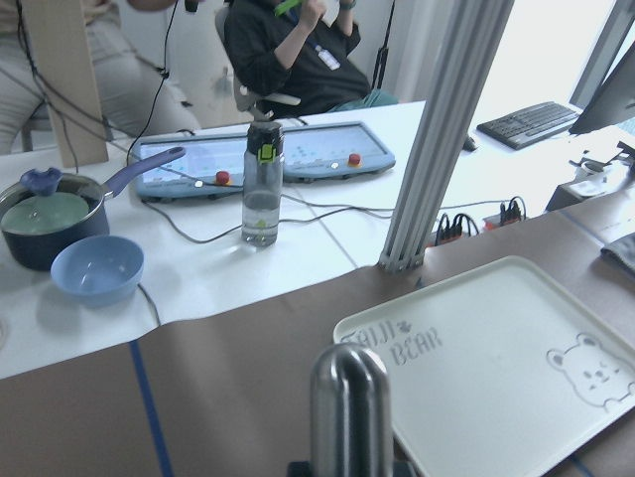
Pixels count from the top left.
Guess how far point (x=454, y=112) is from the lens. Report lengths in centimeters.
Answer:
Approximately 56.4 centimeters
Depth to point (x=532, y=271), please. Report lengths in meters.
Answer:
Approximately 0.754 meters
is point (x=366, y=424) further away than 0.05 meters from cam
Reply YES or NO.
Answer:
YES
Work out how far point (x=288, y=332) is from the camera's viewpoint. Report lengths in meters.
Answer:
Approximately 0.600 meters
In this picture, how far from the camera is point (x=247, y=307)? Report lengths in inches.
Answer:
Approximately 24.6 inches
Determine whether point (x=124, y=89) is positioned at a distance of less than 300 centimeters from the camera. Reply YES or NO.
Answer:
YES
